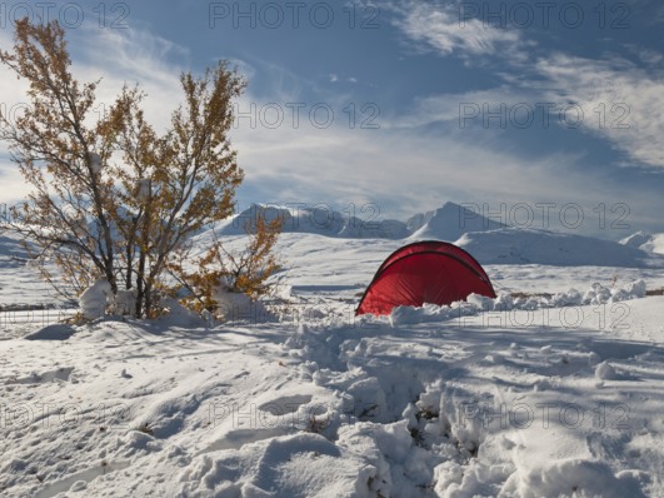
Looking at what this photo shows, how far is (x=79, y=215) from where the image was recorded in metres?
12.5

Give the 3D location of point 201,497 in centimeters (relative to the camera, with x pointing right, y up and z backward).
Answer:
(-102, -194, -379)

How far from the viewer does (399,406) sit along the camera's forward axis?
5286 mm

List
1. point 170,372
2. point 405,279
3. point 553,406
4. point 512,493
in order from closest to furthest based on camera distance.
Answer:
point 512,493
point 553,406
point 170,372
point 405,279

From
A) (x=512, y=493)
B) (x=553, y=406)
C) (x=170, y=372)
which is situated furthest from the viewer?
(x=170, y=372)

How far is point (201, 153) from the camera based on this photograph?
12.7m

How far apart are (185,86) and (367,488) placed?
38.1 feet

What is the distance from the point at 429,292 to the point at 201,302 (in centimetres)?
609

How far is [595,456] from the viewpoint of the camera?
3727mm

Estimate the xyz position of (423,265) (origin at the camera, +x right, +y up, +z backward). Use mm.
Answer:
(2378, -442, -12628)

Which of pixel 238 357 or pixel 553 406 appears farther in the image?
pixel 238 357

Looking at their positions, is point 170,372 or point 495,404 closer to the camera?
point 495,404

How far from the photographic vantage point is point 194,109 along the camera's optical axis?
12668 millimetres

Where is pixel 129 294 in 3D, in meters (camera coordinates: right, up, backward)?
(-5.12, -1.15, -12.23)

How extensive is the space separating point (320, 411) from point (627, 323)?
4.72 meters

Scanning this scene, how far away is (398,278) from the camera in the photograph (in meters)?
12.7

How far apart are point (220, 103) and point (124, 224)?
4.05m

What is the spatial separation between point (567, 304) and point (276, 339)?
636 cm

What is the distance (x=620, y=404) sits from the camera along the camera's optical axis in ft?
14.0

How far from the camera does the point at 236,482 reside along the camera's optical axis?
389 cm

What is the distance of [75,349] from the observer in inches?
329

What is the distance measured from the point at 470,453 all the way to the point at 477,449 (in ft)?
0.22

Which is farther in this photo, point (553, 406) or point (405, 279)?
point (405, 279)
